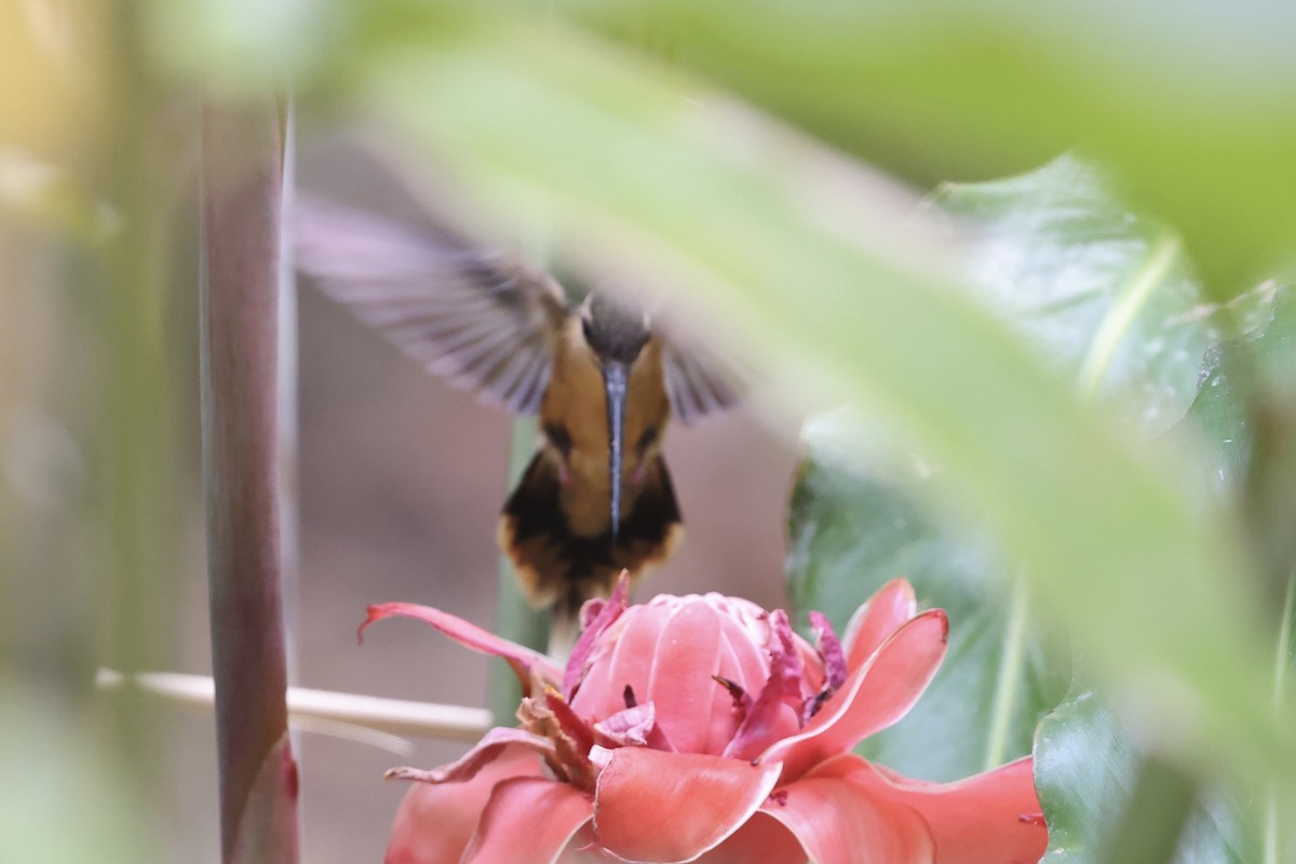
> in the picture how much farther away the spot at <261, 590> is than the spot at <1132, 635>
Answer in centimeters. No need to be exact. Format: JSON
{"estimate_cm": 6}
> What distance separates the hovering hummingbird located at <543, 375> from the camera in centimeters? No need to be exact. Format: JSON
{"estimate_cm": 33}
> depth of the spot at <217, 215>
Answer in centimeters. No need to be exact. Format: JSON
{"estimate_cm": 19}
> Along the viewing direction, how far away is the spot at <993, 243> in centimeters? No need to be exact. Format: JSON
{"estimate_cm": 28}
